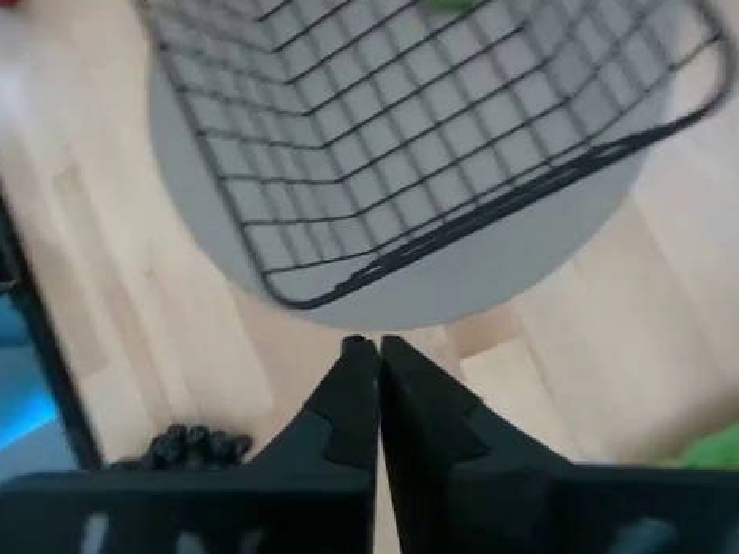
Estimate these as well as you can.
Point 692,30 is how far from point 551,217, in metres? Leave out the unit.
0.131
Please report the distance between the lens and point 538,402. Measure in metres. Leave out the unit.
0.344
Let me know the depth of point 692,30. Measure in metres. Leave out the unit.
0.318
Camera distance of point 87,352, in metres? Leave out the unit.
0.440
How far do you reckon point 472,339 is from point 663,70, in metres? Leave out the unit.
0.201
